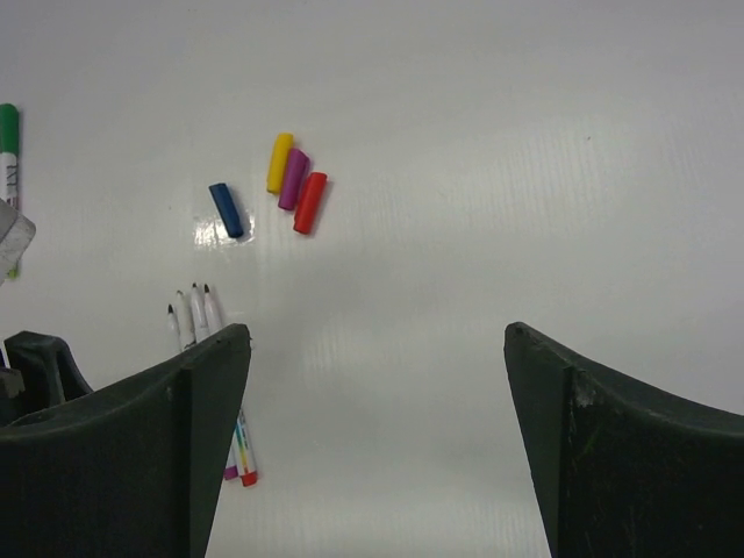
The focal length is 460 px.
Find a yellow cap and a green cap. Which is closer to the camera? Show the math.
Yellow cap: at (283, 144), depth ≈ 31.3 cm
Green cap: at (12, 138), depth ≈ 36.4 cm
Depths: 31.3 < 36.4
Closer: yellow cap
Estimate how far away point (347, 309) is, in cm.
29.6
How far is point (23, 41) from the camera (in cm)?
38.3
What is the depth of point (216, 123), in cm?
33.5
